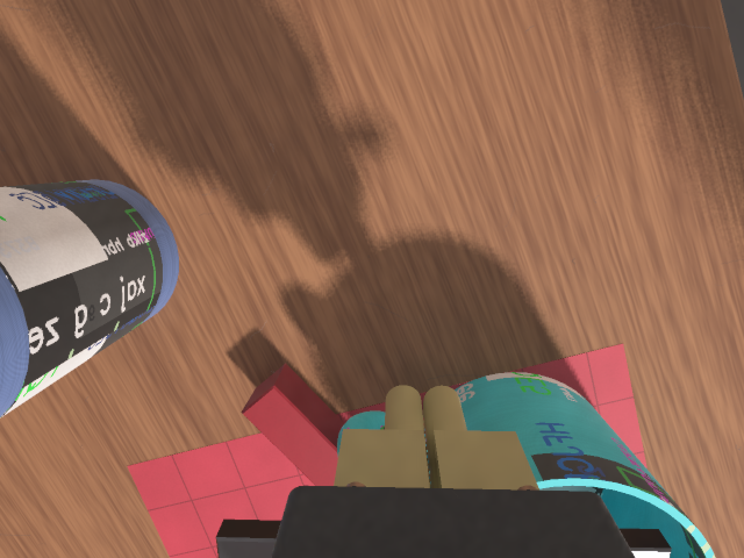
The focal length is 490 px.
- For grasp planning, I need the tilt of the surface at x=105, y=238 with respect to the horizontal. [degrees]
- 90 degrees
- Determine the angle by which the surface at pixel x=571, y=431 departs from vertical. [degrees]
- 2 degrees
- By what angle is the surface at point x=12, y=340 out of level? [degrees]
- 90 degrees
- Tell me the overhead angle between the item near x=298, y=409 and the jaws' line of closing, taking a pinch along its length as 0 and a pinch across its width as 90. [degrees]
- 49 degrees
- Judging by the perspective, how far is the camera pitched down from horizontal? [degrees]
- 75 degrees
